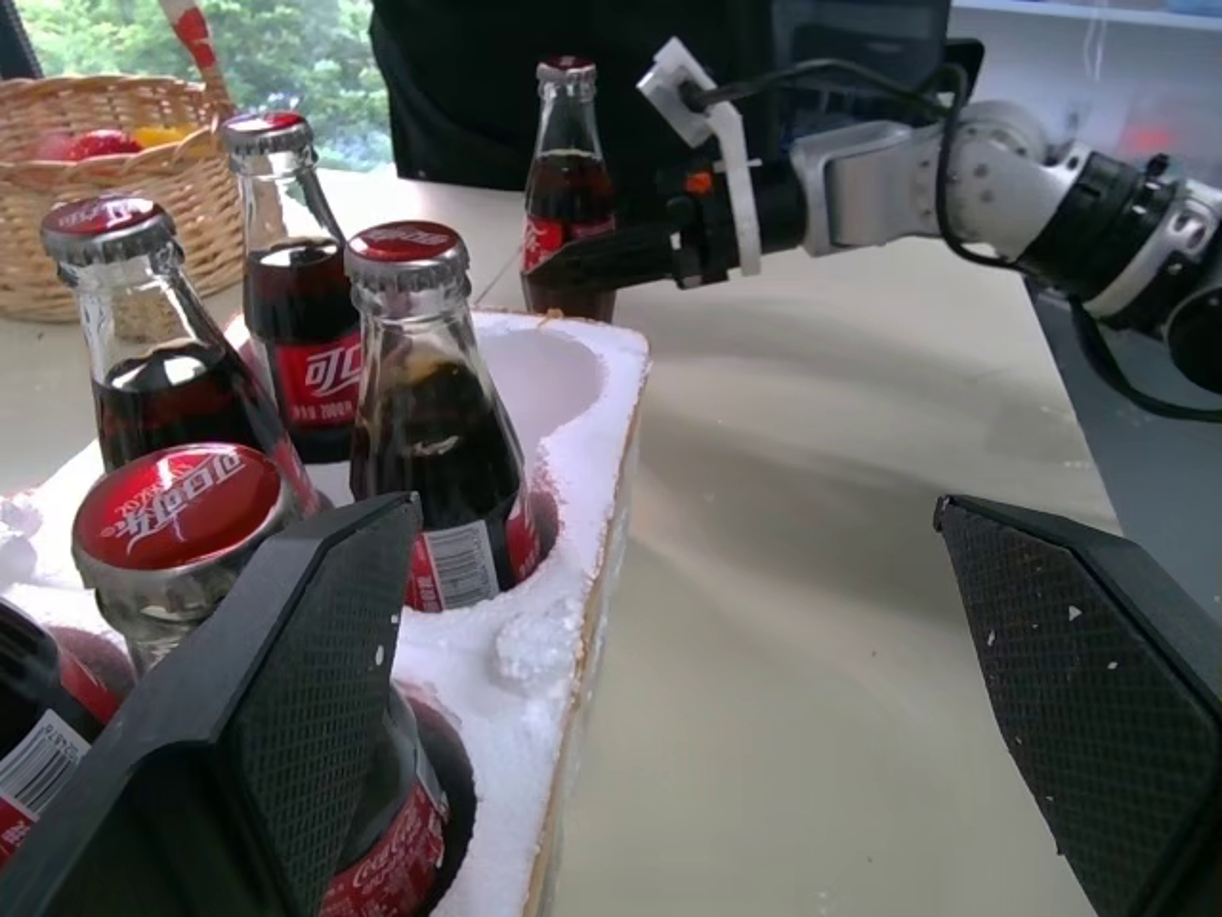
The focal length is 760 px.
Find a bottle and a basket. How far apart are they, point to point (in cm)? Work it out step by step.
Bottle: pixel (302, 323), depth ≈ 26.0 cm
Basket: pixel (184, 176), depth ≈ 44.7 cm
Gap in the image plane ≈ 19.4 cm
Depth gap = 44.7 - 26.0 = 18.7 cm
Total distance = √(gap in the image plane² + depth gap²) = √(19.4² + 18.7²) = 26.9 cm
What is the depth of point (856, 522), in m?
0.349
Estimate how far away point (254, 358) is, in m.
0.269
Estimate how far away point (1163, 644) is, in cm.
6.3
